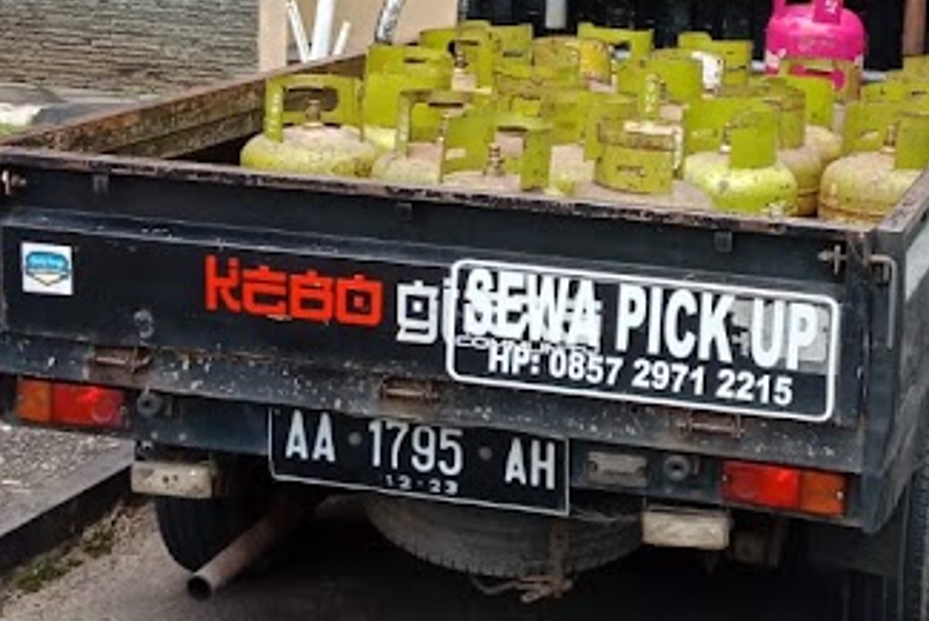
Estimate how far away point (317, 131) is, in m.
4.727
